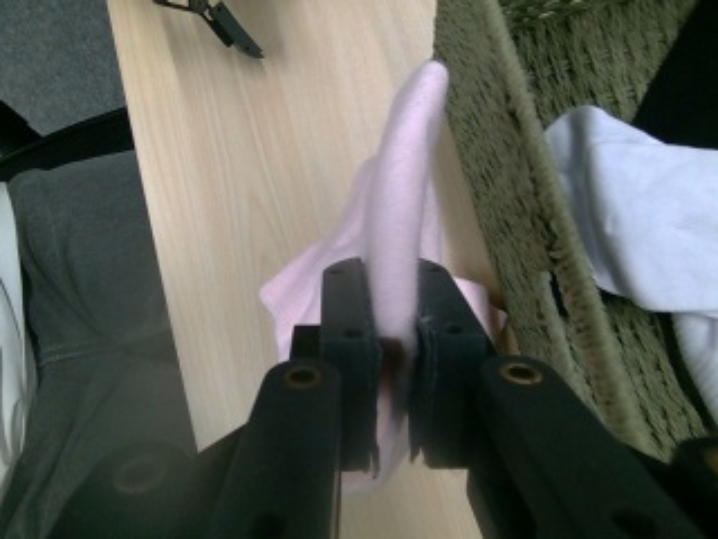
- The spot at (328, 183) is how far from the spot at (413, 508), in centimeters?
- Somewhere around 19.9 cm.
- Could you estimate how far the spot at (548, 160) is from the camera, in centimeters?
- It's 17.3 cm away.
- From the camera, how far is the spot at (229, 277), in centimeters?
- 30.8 cm or so.
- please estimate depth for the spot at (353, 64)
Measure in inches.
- Roughly 12.4 in from the viewpoint.
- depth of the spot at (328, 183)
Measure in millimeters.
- I'd estimate 307 mm.
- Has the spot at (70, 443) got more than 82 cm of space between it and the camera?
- no
